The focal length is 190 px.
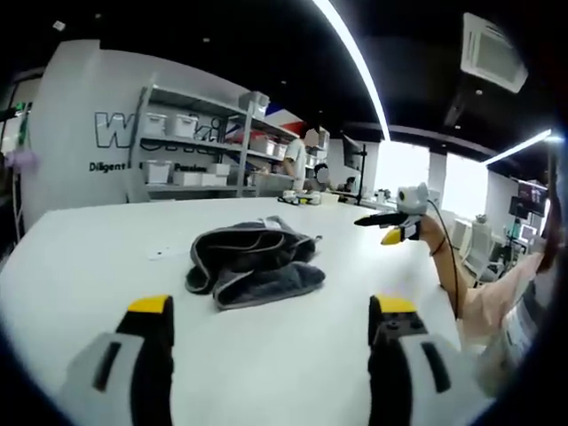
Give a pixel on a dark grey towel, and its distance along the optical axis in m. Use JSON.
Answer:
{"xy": [253, 262], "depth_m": 0.309}

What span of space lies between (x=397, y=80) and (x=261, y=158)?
304.8 cm

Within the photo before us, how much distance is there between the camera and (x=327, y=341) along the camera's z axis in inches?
7.73

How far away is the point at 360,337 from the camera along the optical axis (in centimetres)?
19.9

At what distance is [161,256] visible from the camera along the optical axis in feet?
1.11

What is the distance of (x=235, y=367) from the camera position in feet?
0.47

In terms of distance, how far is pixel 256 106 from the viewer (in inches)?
101.53

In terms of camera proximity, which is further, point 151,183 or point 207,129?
point 207,129

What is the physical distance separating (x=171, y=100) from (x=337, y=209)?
2.32m

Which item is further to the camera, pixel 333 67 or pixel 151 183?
pixel 333 67

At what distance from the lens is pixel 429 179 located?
424.2 cm

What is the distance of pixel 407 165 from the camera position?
462.2 cm

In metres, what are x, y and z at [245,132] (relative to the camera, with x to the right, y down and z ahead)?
(-0.457, -1.134, 2.434)

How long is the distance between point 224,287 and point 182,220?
45.0 cm

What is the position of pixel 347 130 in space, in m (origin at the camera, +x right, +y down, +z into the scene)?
(2.313, -2.734, 5.473)

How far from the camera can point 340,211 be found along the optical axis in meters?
1.27

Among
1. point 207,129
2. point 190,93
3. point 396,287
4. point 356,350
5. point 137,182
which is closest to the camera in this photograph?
point 356,350

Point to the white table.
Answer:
(106,257)
